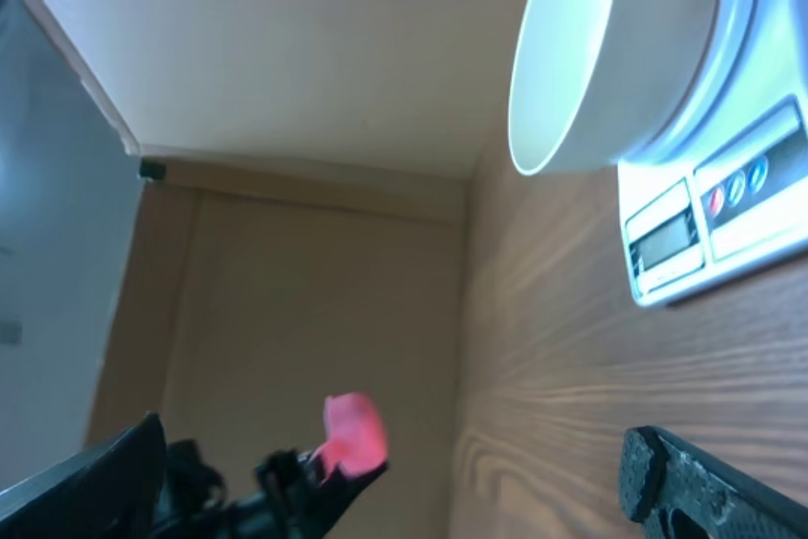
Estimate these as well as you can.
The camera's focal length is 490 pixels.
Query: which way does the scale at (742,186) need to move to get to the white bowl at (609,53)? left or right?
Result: Left
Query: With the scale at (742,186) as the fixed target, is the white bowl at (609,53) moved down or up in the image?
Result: Down
